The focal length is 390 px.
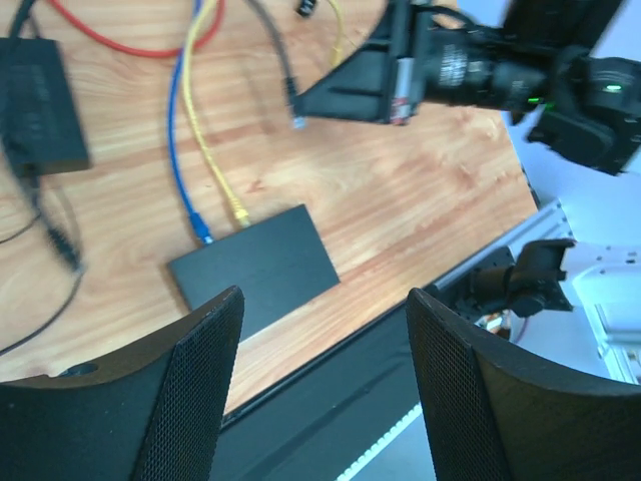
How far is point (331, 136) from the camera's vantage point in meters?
0.50

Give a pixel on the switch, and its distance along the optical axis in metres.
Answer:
[255,269], 0.398 metres

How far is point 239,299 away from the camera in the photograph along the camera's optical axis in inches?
5.66

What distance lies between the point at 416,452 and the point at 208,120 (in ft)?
1.53

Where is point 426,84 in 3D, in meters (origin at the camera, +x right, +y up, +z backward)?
(0.079, 0.126, -0.310)

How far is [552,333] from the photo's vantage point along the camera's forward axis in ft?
2.21

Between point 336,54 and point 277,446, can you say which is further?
point 336,54

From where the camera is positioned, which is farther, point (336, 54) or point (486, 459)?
point (336, 54)

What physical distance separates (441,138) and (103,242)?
0.49m

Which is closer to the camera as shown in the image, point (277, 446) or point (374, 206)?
point (277, 446)

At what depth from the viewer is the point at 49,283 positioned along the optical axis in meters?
0.33

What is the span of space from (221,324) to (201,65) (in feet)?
1.30

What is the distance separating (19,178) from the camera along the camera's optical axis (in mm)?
327

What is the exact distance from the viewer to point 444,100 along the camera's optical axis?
1.052 feet

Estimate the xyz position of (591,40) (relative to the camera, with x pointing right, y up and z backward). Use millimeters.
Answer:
(181, 139, -265)

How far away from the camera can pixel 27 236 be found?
325mm

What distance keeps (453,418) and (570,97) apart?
282 mm

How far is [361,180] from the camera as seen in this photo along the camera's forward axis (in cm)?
51.6
